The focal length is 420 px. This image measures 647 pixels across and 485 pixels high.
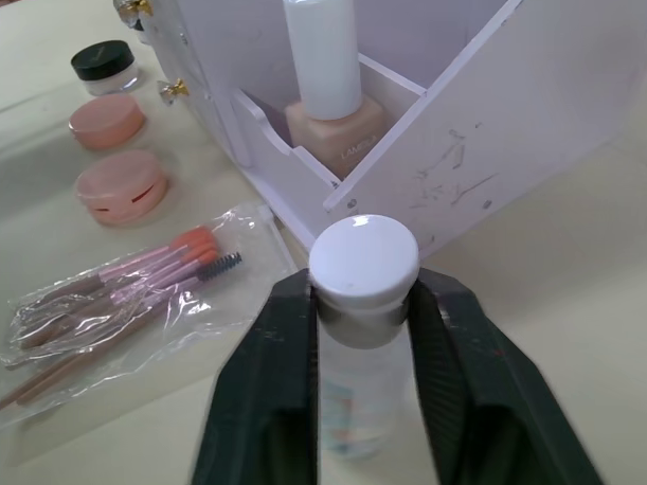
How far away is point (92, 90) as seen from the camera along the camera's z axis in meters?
0.372

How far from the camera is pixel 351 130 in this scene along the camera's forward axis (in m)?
0.162

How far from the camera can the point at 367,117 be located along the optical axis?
16.3 cm

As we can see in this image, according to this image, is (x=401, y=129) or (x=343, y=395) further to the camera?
(x=401, y=129)

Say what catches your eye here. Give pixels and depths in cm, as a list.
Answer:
- small black-lidded jar [104, 65]: 35.8 cm

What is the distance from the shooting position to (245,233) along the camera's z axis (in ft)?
0.765

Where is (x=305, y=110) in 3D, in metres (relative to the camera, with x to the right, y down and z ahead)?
(-0.007, -0.053, 0.166)

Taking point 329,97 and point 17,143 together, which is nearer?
point 329,97

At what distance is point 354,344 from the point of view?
0.302 ft

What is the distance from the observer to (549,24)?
146 millimetres

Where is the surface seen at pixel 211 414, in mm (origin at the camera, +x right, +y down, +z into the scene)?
(-16, 25, 60)

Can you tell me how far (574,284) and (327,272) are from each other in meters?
0.148

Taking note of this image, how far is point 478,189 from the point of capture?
19.2 centimetres

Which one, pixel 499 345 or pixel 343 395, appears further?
pixel 343 395

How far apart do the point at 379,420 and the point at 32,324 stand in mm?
192

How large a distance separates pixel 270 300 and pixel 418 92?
120 mm

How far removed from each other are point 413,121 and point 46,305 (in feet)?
0.692

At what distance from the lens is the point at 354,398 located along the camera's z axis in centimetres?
11.0
